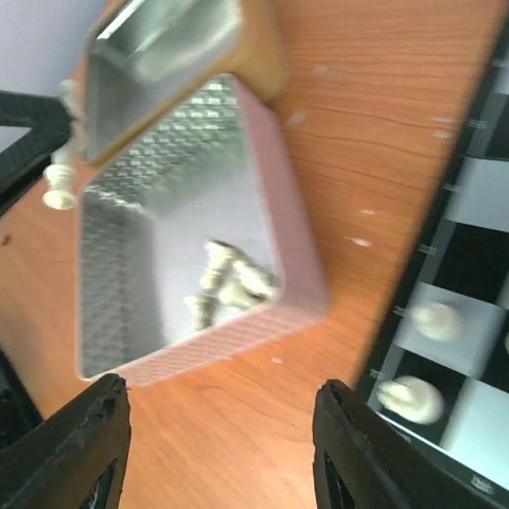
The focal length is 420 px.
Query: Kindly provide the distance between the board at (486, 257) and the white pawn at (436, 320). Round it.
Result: 4 cm
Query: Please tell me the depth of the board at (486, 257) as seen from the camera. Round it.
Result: 18 cm
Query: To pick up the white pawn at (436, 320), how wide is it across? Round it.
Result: 2 cm
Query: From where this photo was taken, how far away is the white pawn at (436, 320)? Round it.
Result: 18 cm
